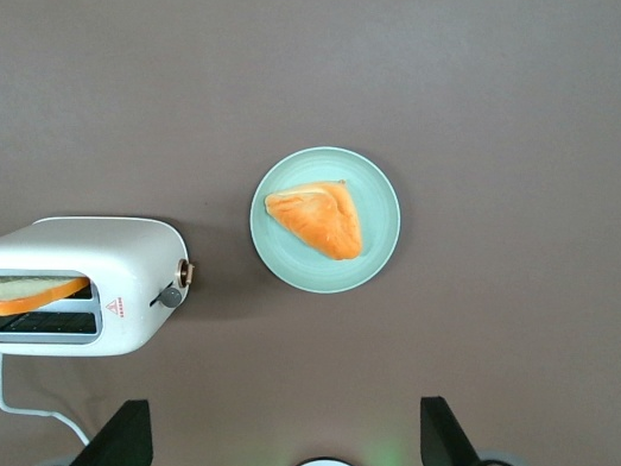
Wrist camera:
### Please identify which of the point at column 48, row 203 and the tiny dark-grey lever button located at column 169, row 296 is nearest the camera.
tiny dark-grey lever button located at column 169, row 296

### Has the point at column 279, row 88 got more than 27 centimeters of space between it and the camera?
Yes

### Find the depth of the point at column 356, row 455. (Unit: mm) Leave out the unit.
723

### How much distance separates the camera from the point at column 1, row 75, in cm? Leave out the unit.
60.1

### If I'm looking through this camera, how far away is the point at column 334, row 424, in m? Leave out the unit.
0.710

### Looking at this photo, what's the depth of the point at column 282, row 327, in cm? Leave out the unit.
67.3

